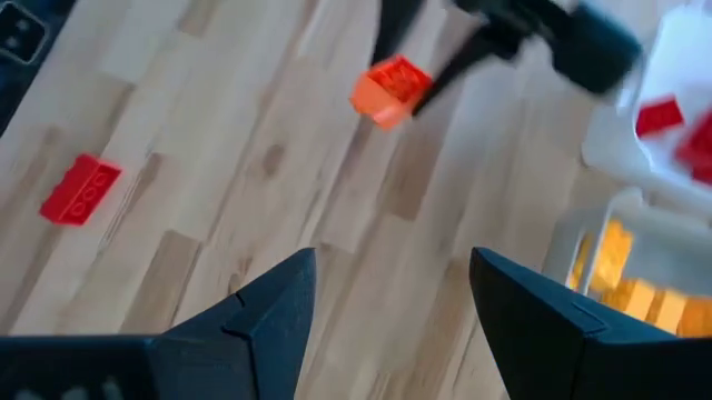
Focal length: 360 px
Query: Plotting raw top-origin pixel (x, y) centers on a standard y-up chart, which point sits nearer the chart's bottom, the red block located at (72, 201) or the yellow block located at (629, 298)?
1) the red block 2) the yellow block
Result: 1
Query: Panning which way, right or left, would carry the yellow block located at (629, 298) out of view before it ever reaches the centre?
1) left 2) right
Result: 1
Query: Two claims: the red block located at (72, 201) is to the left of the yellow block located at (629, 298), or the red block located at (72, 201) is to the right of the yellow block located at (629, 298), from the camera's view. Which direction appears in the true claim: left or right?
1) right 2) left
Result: 2
